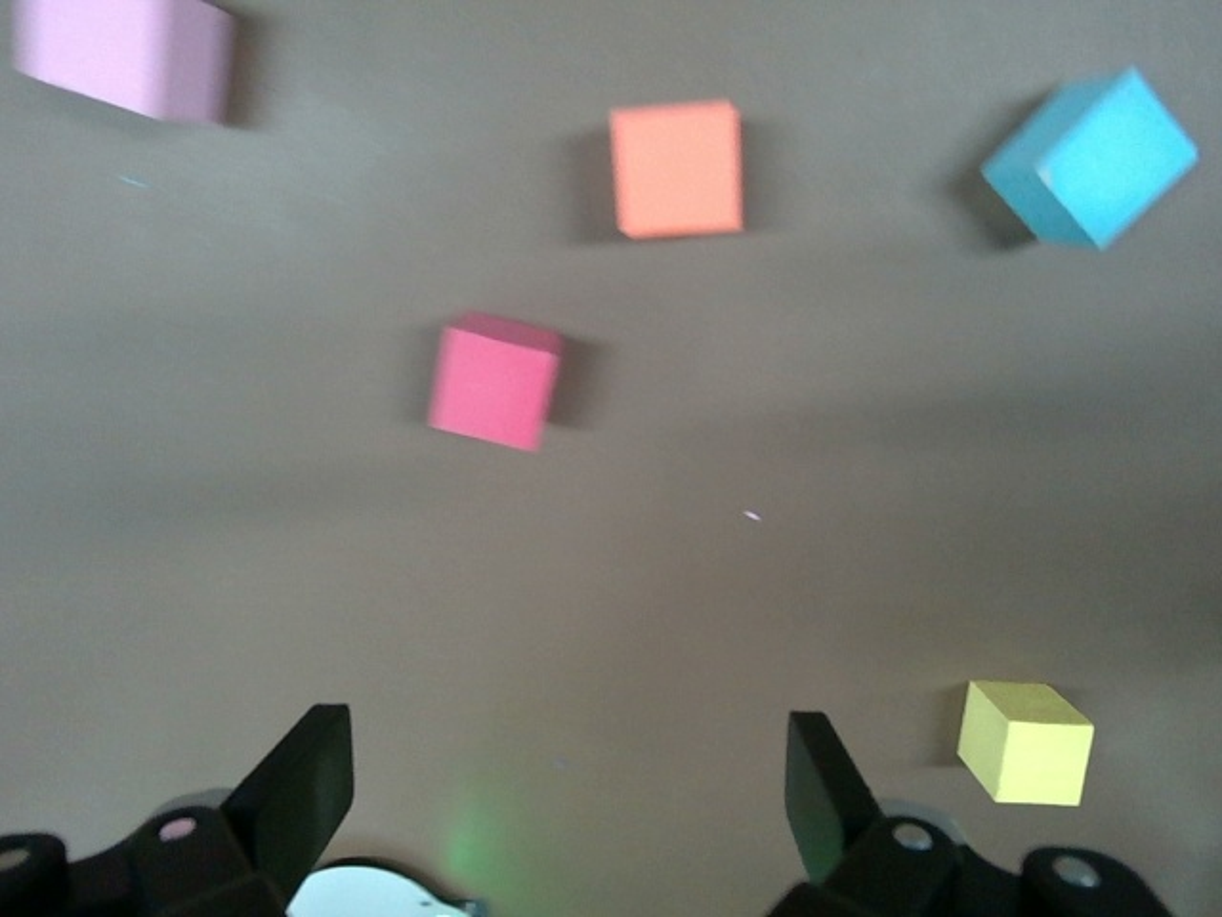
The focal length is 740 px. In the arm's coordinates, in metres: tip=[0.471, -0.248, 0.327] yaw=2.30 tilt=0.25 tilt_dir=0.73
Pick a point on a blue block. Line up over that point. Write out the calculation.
Blue block: at (1100, 151)
Spot straight below the gripper: (599, 394)
Offset right in the image ≈ 0.257 m
Offset up in the image ≈ 0.138 m
Image right, in the arm's axes = (cos(yaw), sin(yaw)) = (cos(2.30), sin(2.30)) = (-0.666, 0.746)
Image up, in the arm's axes = (-sin(yaw), cos(yaw)) = (-0.746, -0.666)
Move = offset right × image right + offset up × image up = 0.257 × (-0.666, 0.746) + 0.138 × (-0.746, -0.666) = (-0.274, 0.100) m
Goal = tip + move = (0.471, -0.248) + (-0.274, 0.100) = (0.197, -0.148) m
Length of the move = √((-0.274)² + 0.100²) = 0.292 m
Lined up already (within 0.02 m)? 0.292 ≥ 0.02, so no
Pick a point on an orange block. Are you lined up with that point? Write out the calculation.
Orange block: at (676, 153)
Spot straight below the gripper: (599, 394)
Offset right in the image ≈ 0.042 m
Offset up in the image ≈ 0.139 m
Image right, in the arm's axes = (cos(yaw), sin(yaw)) = (cos(2.30), sin(2.30)) = (-0.666, 0.746)
Image up, in the arm's axes = (-sin(yaw), cos(yaw)) = (-0.746, -0.666)
Move = offset right × image right + offset up × image up = 0.042 × (-0.666, 0.746) + 0.139 × (-0.746, -0.666) = (-0.132, -0.061) m
Goal = tip + move = (0.471, -0.248) + (-0.132, -0.061) = (0.339, -0.309) m
Length of the move = √((-0.132)² + (-0.061)²) = 0.145 m
Lined up (within 0.02 m)? 0.145 ≥ 0.02, so no
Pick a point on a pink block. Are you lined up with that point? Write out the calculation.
Pink block: at (499, 363)
Spot straight below the gripper: (599, 394)
Offset right in the image ≈ -0.054 m
Offset up in the image ≈ 0.033 m
Image right, in the arm's axes = (cos(yaw), sin(yaw)) = (cos(2.30), sin(2.30)) = (-0.666, 0.746)
Image up, in the arm's axes = (-sin(yaw), cos(yaw)) = (-0.746, -0.666)
Move = offset right × image right + offset up × image up = -0.054 × (-0.666, 0.746) + 0.033 × (-0.746, -0.666) = (0.011, -0.062) m
Goal = tip + move = (0.471, -0.248) + (0.011, -0.062) = (0.482, -0.310) m
Length of the move = √(0.011² + (-0.062)²) = 0.063 m
Lined up (within 0.02 m)? 0.063 ≥ 0.02, so no
